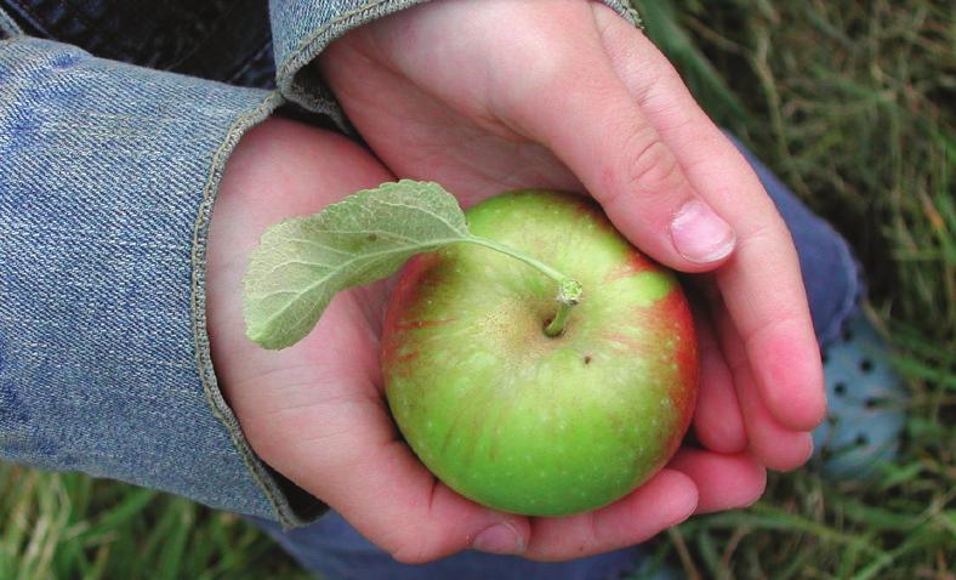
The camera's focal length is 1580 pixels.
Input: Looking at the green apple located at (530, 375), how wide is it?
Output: 0.065 metres
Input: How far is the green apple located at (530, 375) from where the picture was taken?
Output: 0.328 metres
